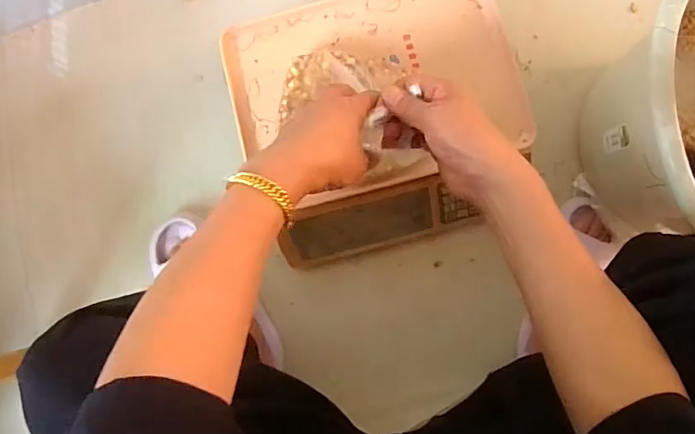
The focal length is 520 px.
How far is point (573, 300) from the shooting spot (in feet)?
1.07

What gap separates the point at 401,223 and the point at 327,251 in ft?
0.34

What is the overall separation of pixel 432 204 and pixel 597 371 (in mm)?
376

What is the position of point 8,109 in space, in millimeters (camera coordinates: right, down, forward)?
(-574, -175, 738)

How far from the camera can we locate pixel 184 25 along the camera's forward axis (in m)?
0.71

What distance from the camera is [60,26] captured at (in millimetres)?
729

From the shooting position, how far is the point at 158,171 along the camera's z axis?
72.0cm

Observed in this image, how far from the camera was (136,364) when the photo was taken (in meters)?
0.23

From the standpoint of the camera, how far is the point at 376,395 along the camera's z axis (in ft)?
2.37

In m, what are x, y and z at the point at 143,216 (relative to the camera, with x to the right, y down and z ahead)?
(-0.295, 0.001, 0.717)

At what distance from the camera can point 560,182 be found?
0.69 metres

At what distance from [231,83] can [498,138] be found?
0.34 metres

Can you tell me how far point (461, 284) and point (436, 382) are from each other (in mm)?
149

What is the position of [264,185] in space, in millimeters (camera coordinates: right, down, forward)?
(-50, -19, 314)

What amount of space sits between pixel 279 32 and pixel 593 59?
457 mm

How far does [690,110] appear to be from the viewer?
0.52m

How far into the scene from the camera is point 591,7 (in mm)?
683
